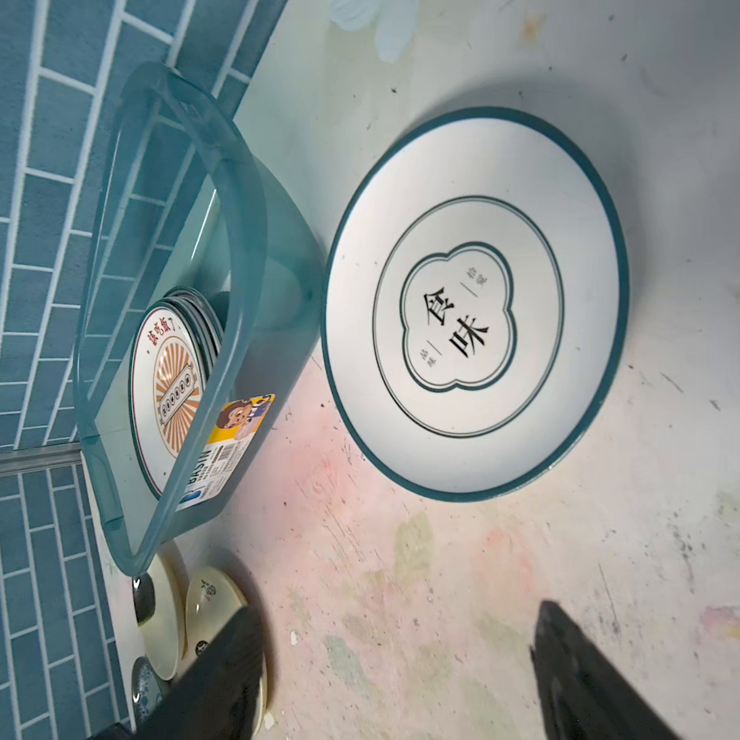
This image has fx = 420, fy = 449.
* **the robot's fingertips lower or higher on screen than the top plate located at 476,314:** lower
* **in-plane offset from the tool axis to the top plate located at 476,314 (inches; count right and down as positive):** 1.9, -0.7
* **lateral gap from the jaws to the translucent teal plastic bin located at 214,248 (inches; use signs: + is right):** -6.9
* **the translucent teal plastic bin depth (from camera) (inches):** 16.5
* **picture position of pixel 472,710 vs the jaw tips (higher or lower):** lower
